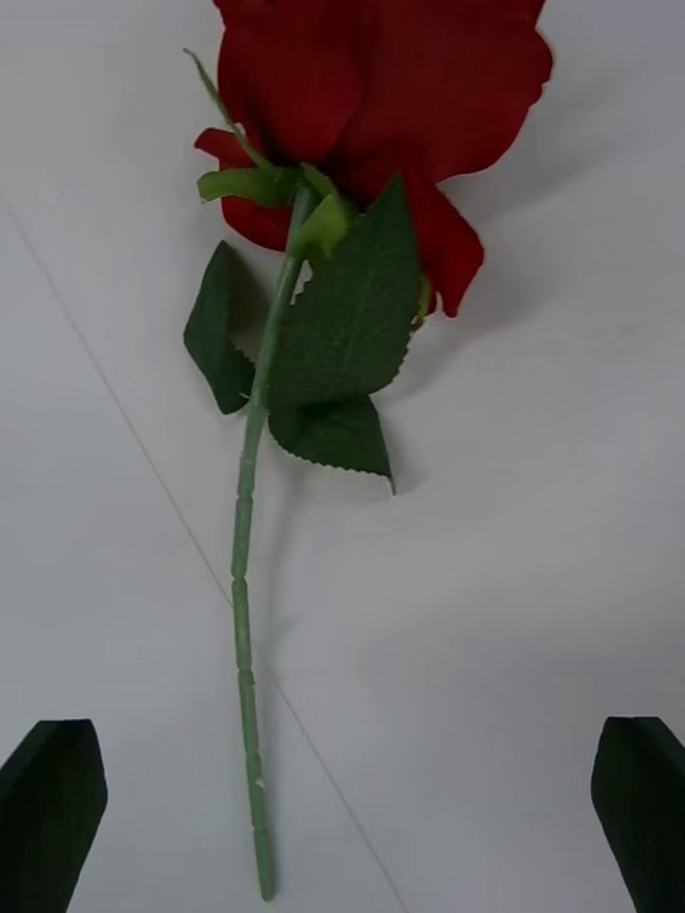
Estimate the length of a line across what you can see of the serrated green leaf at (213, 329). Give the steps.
True size ~ 4.4 cm
Edge pixels: (204, 275), (229, 412)
Size in pixels = sqrt((229 - 204)**2 + (412 - 275)**2) = 139 px
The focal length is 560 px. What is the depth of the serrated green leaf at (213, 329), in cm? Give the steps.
Distance = focal length * true size / size in pixels = 560 * 4.4 / 139 = 17.7 cm
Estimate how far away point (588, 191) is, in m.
0.16
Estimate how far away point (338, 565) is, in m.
0.19
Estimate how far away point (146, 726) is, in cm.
21.3
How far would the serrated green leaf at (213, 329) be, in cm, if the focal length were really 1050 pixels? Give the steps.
Distance = focal length * true size / size in pixels = 1050 * 4.4 / 139 = 33.2 cm
